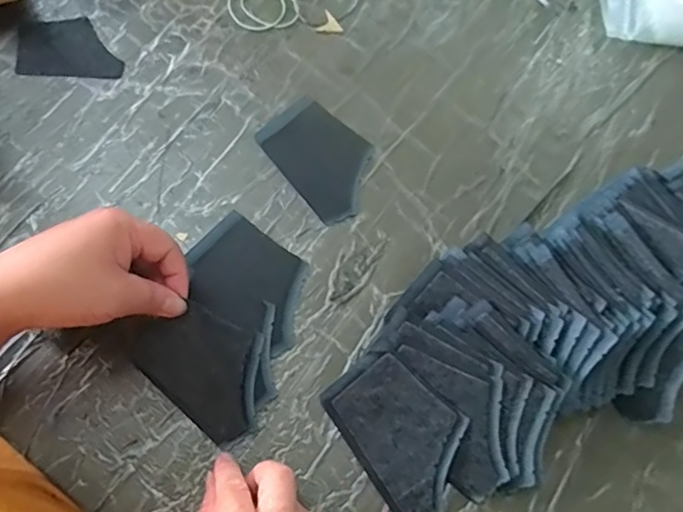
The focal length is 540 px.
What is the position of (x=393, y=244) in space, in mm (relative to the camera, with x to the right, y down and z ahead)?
(39, -9, 425)

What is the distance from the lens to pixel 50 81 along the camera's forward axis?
43.6 centimetres

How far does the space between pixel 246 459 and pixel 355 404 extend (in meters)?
0.083

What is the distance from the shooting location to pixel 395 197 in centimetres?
44.0

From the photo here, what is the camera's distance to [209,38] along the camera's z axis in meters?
0.469

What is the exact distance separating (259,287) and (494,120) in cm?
24.7

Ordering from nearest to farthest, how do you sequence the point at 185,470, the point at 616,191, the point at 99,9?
the point at 185,470, the point at 616,191, the point at 99,9

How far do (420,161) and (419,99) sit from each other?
5.9 cm

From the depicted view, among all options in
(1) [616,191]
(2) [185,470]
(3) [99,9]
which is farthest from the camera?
(3) [99,9]

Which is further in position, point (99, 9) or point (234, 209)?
point (99, 9)

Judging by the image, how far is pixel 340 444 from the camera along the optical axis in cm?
37.0

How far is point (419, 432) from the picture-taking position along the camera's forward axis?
0.362 metres

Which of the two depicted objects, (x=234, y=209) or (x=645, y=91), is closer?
(x=234, y=209)

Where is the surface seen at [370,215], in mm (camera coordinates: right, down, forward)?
(22, -32, 431)

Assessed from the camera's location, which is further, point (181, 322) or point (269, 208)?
point (269, 208)

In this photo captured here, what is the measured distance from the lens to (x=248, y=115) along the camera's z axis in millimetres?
450

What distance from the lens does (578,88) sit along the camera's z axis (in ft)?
1.604

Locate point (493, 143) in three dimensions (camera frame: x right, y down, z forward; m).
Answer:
(0.126, -0.095, 0.465)

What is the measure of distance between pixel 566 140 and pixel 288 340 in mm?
289

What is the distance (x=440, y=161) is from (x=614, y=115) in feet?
0.524

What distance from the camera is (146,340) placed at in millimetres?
369

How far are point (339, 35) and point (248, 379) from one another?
315 mm

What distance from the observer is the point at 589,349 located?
1.186 feet
